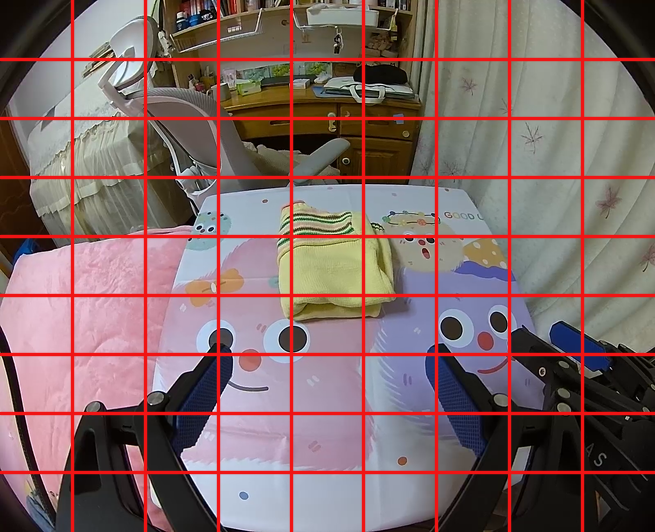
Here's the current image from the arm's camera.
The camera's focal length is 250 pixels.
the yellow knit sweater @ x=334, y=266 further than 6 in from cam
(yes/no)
Yes.
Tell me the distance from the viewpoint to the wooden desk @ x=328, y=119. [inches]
36.0 in.
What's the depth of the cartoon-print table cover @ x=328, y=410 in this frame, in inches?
11.8 in.
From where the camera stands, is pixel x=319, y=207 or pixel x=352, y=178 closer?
Pixel x=319, y=207.
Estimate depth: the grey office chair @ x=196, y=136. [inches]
19.0 in.
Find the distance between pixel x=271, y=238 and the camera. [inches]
18.7 in.
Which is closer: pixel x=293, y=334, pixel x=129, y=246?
Pixel x=293, y=334.
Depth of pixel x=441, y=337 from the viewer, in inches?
13.9 in.
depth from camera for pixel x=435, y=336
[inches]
14.0 in.
